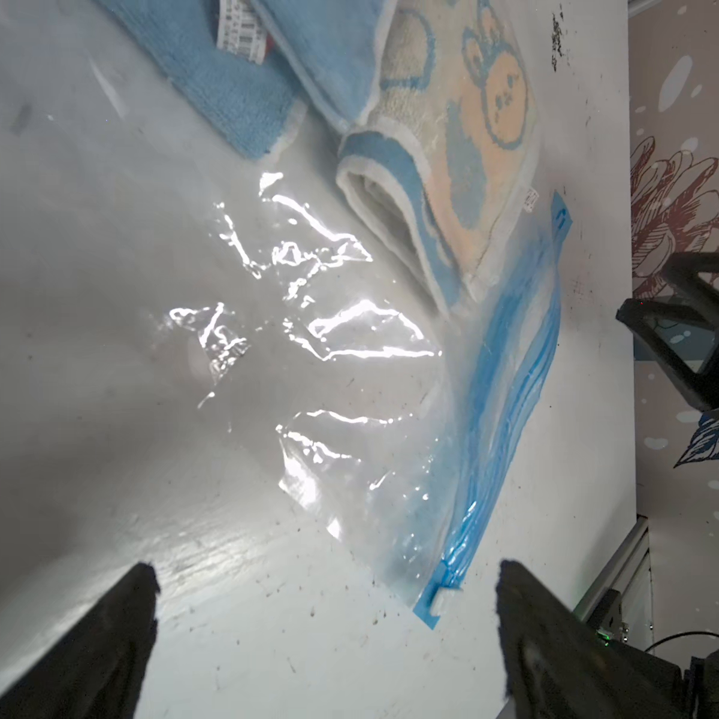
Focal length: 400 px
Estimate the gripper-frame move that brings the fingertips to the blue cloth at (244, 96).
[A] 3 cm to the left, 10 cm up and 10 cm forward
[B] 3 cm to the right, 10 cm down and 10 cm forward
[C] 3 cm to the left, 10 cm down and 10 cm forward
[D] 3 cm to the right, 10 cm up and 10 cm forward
[A] 3 cm to the left, 10 cm up and 10 cm forward
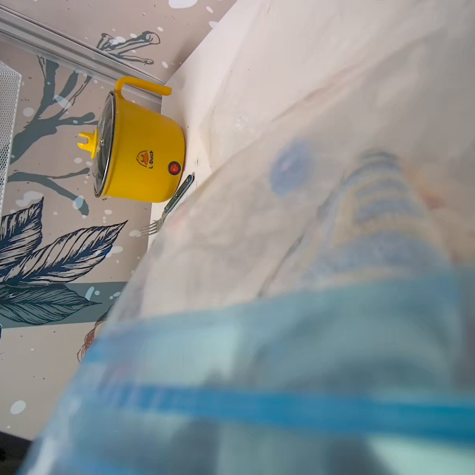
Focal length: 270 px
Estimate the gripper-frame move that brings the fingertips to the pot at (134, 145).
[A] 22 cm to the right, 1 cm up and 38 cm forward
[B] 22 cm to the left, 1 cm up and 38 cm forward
[B] 22 cm to the left, 1 cm up and 38 cm forward
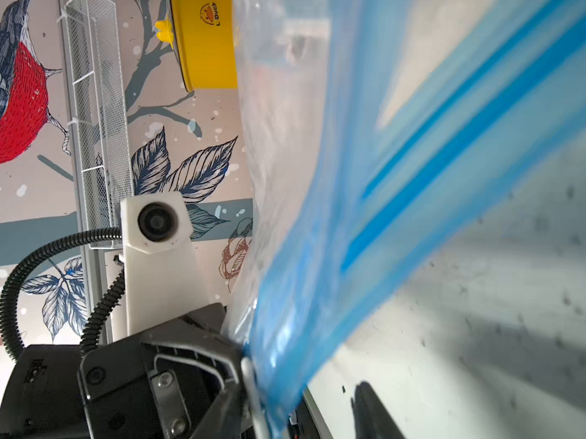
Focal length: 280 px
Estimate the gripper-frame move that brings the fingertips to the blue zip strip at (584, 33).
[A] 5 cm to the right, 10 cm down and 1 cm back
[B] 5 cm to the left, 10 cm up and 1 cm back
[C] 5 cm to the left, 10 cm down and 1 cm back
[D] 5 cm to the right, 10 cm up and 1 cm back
[D] 5 cm to the right, 10 cm up and 1 cm back
